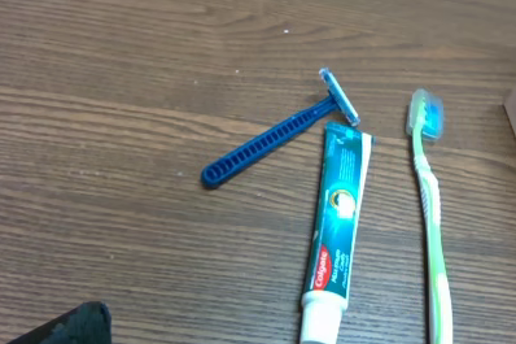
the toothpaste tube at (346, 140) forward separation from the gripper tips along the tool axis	18 centimeters.
